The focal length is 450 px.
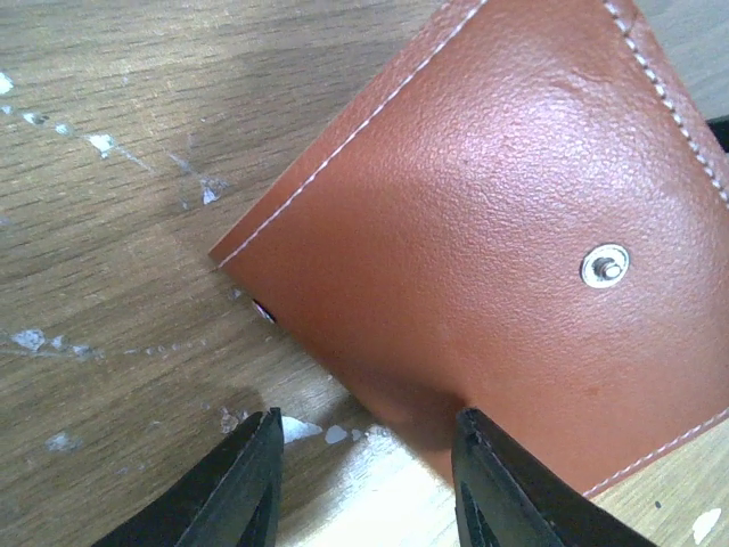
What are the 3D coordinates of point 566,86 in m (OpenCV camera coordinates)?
(0.033, -0.032, 0.073)

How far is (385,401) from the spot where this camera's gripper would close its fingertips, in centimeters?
0.9

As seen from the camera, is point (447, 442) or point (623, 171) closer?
point (623, 171)

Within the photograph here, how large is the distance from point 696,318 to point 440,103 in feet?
0.221

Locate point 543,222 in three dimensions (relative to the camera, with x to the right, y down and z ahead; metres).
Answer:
(0.033, -0.010, 0.081)

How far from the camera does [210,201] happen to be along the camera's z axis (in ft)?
0.308

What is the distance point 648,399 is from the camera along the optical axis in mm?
97

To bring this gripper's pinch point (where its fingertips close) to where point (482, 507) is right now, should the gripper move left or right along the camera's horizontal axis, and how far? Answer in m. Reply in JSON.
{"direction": "right", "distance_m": 0.020}

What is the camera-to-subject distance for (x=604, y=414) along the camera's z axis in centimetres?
9.8

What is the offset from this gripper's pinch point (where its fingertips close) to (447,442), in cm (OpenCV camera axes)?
(1.9, 0.4, 0.8)

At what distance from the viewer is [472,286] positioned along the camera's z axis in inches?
3.41

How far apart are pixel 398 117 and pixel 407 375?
5.2cm

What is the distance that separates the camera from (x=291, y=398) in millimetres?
100

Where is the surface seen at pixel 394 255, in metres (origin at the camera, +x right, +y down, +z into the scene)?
(0.006, -0.004, 0.085)

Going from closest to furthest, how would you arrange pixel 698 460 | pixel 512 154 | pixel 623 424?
pixel 512 154, pixel 623 424, pixel 698 460

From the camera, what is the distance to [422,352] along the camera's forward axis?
93mm

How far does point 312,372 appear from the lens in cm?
10.3

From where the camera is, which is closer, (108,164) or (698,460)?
(108,164)

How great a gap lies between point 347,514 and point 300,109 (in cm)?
9.6

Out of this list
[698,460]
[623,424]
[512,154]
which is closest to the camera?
[512,154]

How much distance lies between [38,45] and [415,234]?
0.078 metres

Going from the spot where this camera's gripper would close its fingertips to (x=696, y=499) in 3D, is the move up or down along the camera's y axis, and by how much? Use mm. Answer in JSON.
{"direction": "down", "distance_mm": 49}

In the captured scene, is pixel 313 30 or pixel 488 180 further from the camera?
pixel 313 30

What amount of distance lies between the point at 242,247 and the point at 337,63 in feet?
0.176

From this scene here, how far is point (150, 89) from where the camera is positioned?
9.0cm

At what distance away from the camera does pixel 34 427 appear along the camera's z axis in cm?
8.0
